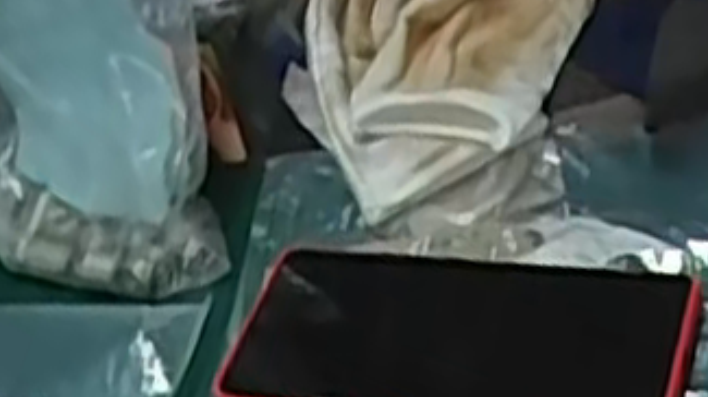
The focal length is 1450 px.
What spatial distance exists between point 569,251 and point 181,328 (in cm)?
14.9

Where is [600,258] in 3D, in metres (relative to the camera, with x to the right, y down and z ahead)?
(0.092, 0.023, 0.539)

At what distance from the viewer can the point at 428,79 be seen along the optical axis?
2.108ft

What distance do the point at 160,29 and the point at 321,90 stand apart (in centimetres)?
7.7

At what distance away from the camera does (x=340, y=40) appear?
0.64m

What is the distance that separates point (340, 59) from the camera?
0.62 m

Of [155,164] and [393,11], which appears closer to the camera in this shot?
[155,164]

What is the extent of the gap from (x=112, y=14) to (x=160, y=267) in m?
0.10

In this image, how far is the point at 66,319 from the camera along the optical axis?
1.912 ft

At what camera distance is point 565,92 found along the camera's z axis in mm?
615

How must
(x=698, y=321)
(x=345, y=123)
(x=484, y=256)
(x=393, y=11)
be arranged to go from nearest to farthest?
(x=698, y=321) → (x=484, y=256) → (x=345, y=123) → (x=393, y=11)

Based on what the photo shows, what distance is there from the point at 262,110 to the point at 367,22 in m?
0.07

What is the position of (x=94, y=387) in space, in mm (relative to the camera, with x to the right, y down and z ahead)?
(-93, 68, 540)

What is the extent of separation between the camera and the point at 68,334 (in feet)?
1.88

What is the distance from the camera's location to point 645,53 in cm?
60.2

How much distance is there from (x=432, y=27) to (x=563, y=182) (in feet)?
0.34

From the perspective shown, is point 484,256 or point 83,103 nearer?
point 484,256

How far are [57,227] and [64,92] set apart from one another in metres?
0.06

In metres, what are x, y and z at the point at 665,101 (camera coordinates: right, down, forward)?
(0.127, -0.039, 0.583)

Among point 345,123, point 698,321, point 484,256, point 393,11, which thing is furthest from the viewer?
point 393,11

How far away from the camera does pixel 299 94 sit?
0.64 m

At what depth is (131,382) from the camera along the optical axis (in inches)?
21.18
